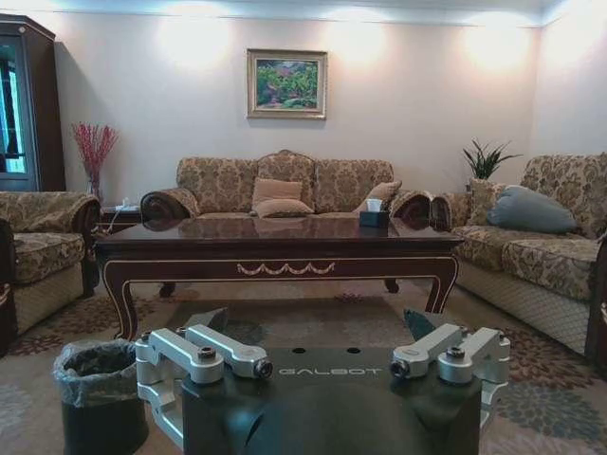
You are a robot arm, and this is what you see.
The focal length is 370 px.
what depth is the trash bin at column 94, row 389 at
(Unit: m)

around 0.981 m

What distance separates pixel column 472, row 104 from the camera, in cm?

around 386.3 cm

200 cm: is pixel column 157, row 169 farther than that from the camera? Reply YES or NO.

YES

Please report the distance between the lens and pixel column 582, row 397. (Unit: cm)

around 135.2 cm

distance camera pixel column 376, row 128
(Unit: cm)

around 383.4 cm

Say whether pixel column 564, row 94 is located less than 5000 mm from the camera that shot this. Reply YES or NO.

YES

